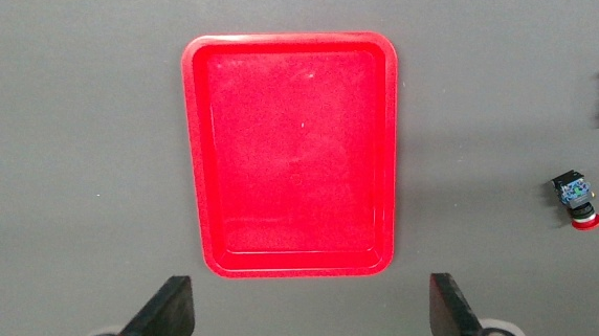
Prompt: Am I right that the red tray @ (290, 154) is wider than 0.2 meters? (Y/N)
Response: Y

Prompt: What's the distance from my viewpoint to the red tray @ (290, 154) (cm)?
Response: about 55.6 centimeters

